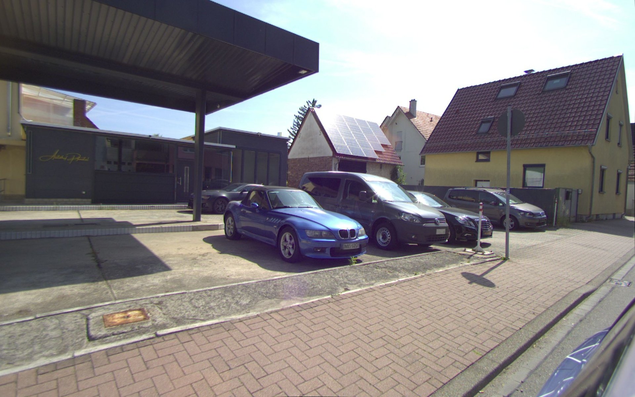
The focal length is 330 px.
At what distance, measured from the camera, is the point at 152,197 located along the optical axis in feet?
48.2

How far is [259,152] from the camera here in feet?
63.8

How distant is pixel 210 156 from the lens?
1758 cm

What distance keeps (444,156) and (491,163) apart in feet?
13.6

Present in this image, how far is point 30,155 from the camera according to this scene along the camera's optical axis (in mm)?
12023

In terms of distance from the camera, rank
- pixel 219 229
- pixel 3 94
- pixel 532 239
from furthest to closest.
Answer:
pixel 3 94 → pixel 532 239 → pixel 219 229

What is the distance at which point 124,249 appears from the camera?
6.08 metres

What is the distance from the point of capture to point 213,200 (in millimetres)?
7484

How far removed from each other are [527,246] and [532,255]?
1261 millimetres

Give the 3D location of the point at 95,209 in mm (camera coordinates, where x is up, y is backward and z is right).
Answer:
(-546, -12695, -8407)

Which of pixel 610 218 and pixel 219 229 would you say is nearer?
pixel 219 229

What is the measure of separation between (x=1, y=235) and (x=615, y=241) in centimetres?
1637

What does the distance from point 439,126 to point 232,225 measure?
68.0 feet

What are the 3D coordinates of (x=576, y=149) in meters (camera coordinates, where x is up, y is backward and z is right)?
(2.21, -16.77, 13.43)

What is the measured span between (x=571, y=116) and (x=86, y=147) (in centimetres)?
2488

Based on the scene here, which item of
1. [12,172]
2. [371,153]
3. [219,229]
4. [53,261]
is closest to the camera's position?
[53,261]

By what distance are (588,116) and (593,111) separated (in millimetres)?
548

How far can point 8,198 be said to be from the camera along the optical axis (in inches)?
459

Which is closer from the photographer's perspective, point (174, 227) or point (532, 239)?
point (174, 227)

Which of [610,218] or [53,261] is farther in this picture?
[610,218]

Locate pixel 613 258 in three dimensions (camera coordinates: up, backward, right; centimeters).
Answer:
(-149, -794, 727)

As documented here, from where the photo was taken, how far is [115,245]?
6.36 m

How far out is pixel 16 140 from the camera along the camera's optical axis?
11.7m
